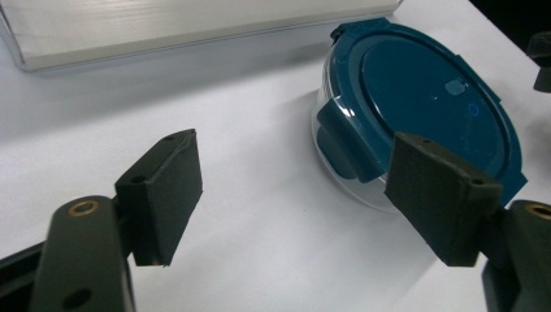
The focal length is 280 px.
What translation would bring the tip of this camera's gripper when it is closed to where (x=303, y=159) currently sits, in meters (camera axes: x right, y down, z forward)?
(0.016, 0.007, 0.107)

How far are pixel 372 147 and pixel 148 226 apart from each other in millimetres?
116

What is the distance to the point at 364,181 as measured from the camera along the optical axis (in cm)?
15.4

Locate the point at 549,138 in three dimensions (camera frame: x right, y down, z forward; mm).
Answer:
(347, -23, 356)

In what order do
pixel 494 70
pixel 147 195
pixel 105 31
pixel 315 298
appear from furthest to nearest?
pixel 494 70 → pixel 105 31 → pixel 315 298 → pixel 147 195

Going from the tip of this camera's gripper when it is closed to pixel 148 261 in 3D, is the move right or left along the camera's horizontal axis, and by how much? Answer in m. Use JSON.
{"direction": "left", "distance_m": 0.040}

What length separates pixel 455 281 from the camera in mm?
209

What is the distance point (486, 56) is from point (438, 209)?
451mm

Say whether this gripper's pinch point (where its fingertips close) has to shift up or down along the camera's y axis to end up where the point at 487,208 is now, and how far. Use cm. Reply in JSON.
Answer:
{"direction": "down", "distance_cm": 1.8}

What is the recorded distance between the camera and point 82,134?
0.557 feet

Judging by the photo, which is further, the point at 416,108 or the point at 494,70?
the point at 494,70

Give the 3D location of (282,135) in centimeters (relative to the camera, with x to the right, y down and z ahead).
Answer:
(0.5, -1.6, 21.9)

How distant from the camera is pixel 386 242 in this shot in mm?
204

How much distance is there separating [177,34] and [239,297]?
0.189 metres

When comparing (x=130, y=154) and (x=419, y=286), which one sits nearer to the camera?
(x=130, y=154)

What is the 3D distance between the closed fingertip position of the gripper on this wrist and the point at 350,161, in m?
0.064

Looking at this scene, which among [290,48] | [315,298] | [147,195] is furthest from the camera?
[290,48]

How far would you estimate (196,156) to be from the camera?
10.5cm

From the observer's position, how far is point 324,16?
29.8 cm

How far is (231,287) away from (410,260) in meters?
0.131

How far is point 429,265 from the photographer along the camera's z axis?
0.207 metres

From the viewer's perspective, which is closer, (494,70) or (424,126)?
(424,126)

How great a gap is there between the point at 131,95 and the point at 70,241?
6.10 inches

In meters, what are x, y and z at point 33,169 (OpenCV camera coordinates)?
(-0.132, 0.007, 0.152)

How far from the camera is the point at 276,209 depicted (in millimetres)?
187

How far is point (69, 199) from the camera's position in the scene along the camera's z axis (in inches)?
5.94

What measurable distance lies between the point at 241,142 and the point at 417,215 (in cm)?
13.6
